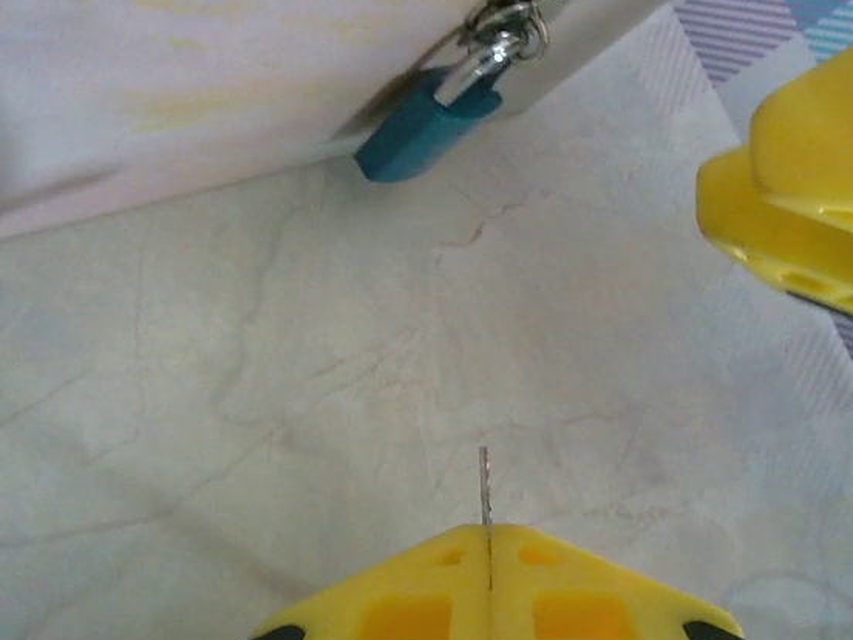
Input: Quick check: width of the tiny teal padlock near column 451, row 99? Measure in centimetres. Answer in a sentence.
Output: The physical width of the tiny teal padlock near column 451, row 99 comes out to 1.3 centimetres.
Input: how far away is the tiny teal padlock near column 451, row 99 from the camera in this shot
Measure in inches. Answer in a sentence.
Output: The distance between the lens and the tiny teal padlock near column 451, row 99 is 4.6 inches.
